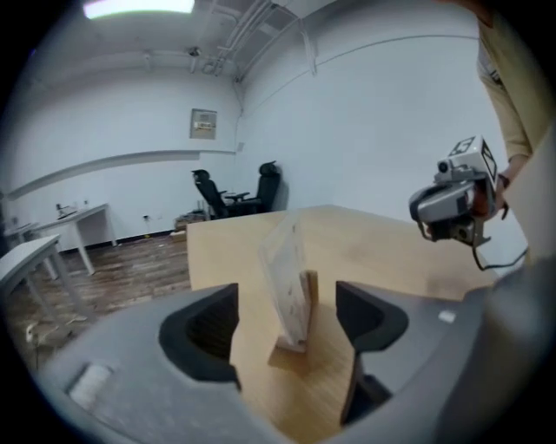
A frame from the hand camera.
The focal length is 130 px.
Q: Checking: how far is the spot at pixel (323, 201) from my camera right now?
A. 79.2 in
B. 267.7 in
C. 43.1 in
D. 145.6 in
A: C
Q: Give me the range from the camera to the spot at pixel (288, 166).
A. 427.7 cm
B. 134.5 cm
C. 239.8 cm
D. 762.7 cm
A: B
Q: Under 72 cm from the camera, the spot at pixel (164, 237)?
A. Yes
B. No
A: B
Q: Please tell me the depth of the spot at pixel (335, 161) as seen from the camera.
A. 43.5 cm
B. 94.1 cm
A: B
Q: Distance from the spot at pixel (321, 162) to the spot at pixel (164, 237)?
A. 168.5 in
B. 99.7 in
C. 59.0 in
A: B
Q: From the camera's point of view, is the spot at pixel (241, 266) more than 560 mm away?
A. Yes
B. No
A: B
